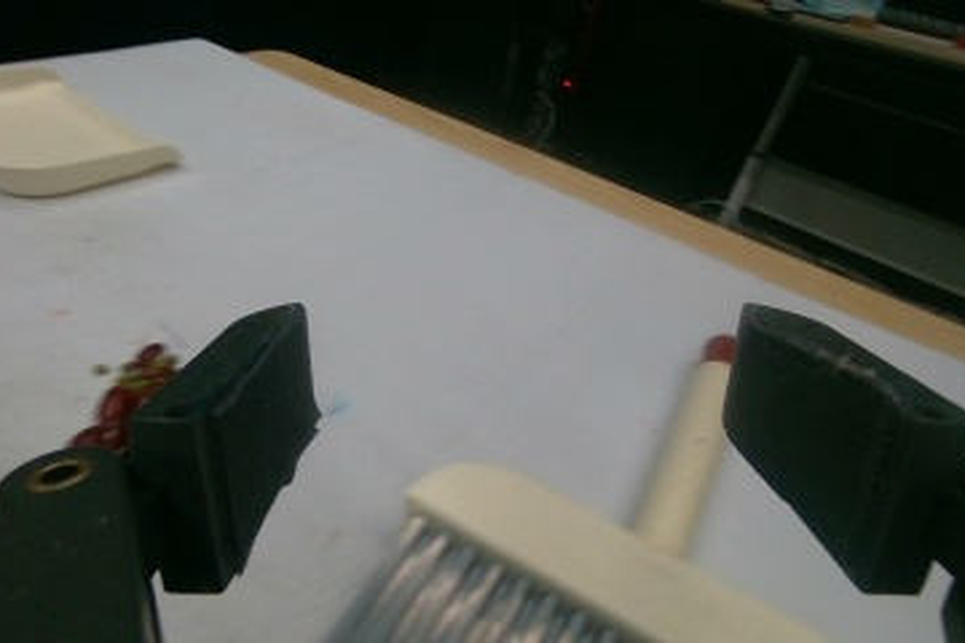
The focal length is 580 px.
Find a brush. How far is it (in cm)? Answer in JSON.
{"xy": [516, 569], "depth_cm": 18.5}
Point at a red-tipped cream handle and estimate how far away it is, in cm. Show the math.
Position in the image: (668, 510)
Opposite edges: (668, 434), (721, 452)
Size in pixels = sqrt((721 - 668)^2 + (452 - 434)^2) = 56 px
Real size: about 2.4 cm
Distance from the camera = focal length * real size / size in pixels = 580 * 2.4 / 56 = 24.9 cm
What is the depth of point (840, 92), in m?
1.366
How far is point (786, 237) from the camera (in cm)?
158.8
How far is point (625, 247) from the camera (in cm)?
39.3
